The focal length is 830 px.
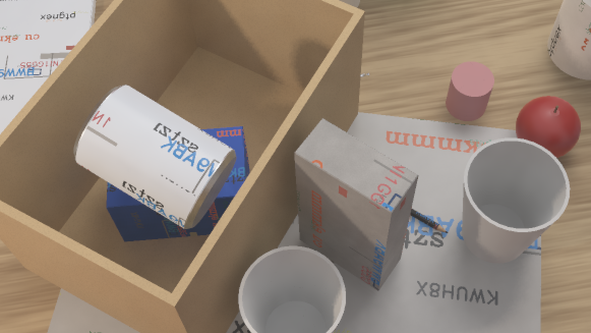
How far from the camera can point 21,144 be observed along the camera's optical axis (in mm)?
683

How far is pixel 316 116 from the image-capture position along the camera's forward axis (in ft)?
2.35

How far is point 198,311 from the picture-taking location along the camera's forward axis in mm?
650

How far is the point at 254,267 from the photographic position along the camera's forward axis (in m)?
0.69

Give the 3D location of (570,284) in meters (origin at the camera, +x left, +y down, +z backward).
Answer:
(-0.256, 0.110, -0.767)

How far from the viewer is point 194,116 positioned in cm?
86.2

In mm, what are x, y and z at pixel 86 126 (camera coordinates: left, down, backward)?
(159, -30, -635)

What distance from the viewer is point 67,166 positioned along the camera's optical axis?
2.511ft

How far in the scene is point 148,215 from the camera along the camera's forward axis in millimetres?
750

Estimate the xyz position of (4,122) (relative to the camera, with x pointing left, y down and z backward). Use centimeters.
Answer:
(29.8, -4.5, -85.6)

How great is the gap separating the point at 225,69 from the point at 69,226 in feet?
0.76

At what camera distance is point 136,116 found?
2.098 ft

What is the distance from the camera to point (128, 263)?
0.79m
